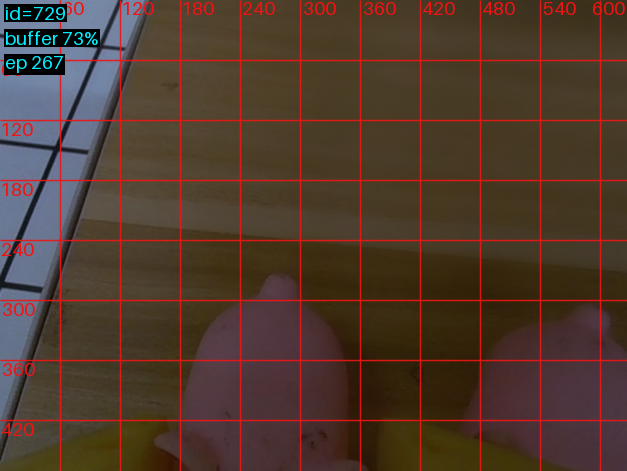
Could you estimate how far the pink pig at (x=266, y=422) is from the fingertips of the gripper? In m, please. 0.012
